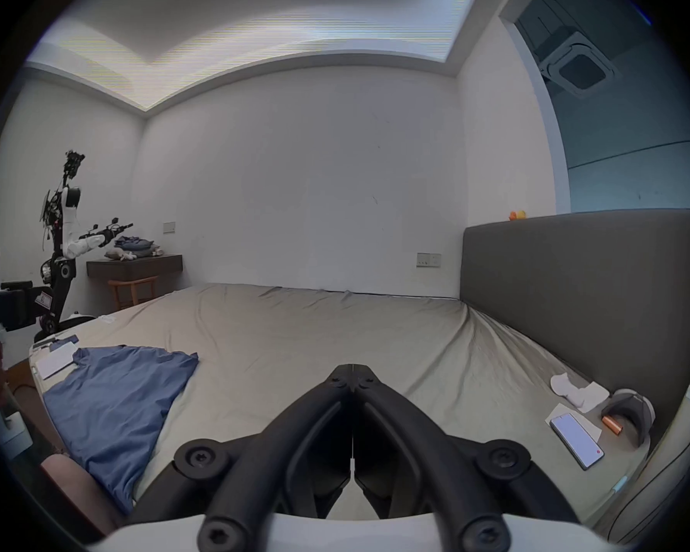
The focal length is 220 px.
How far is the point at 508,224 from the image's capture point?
33.24 inches

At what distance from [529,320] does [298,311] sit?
1.045 meters

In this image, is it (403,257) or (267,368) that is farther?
(403,257)

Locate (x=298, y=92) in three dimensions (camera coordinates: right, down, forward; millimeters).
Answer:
(-385, -1465, 1332)

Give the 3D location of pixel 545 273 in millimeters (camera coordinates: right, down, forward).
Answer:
(747, -10, 591)

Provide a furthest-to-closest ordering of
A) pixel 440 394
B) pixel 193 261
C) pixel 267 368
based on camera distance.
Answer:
pixel 193 261
pixel 267 368
pixel 440 394

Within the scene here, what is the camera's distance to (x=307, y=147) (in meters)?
1.398

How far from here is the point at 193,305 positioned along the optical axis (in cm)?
101.5

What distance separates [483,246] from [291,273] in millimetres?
1269

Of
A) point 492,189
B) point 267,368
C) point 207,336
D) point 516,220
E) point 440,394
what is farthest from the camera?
point 492,189

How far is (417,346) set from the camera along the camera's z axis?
70.8cm

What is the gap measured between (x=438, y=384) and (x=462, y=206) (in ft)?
4.367

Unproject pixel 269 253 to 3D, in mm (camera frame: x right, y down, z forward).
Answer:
(-543, -166, 1526)

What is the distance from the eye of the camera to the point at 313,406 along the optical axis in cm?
7.3

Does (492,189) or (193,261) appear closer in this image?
(492,189)

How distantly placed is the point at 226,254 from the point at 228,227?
8.25 inches

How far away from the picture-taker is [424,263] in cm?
146.0

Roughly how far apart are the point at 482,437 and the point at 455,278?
4.321 feet

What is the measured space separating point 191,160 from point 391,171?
1.704 m

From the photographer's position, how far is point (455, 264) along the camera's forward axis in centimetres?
144.1

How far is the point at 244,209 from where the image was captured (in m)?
1.493

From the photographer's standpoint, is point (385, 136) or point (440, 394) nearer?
point (440, 394)

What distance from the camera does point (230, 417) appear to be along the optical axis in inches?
13.59
